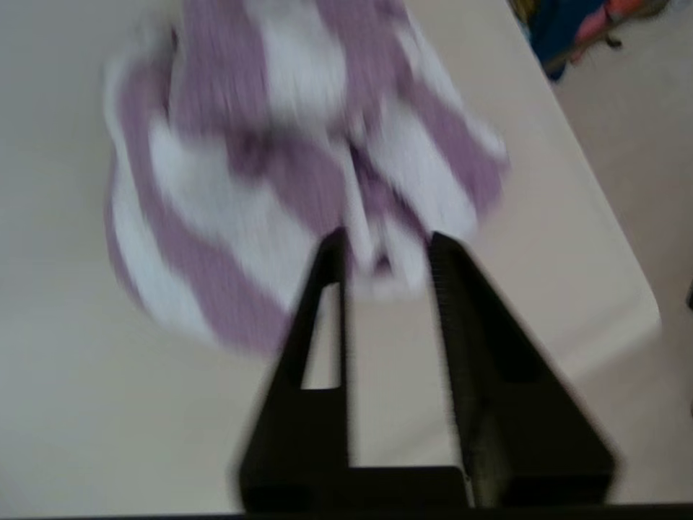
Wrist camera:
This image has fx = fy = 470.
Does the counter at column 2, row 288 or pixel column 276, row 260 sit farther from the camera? the counter at column 2, row 288
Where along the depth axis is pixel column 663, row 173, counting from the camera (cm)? about 109.9 cm
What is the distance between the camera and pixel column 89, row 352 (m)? about 0.223 m
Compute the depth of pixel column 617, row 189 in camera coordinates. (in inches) about 43.3 in
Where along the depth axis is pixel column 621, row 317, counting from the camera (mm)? about 236 mm
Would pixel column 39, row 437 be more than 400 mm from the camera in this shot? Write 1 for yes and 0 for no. 0
